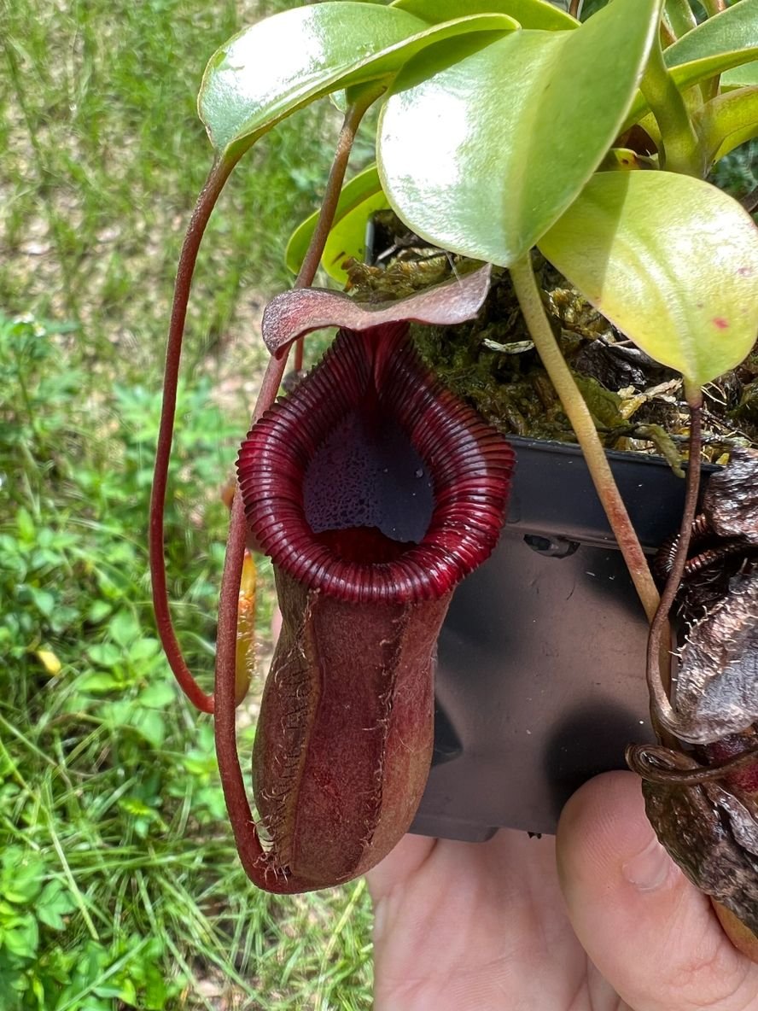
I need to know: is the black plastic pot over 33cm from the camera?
no
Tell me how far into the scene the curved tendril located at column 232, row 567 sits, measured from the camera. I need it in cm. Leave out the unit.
16.8
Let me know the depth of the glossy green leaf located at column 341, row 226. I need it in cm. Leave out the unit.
21.1
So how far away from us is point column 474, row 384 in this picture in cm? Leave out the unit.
18.3
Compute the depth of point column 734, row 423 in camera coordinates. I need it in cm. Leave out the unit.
18.3
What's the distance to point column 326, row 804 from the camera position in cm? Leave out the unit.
16.9
